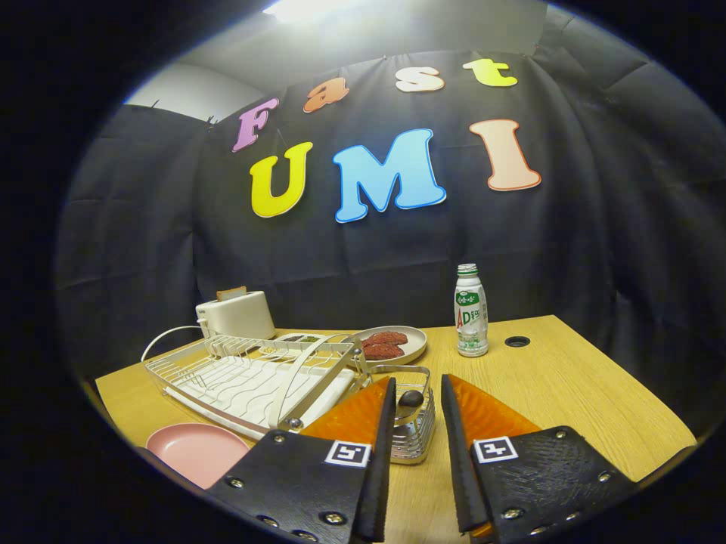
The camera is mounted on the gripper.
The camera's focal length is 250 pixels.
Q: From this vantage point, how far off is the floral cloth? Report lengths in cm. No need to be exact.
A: The camera can't see the floral cloth from here.
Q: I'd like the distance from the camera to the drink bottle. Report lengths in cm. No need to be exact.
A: 40 centimeters
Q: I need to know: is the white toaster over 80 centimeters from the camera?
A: no
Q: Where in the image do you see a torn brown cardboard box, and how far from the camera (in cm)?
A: This image doesn't seem to have a torn brown cardboard box in it.
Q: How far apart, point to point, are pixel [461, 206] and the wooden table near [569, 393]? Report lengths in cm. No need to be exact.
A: 57 centimeters
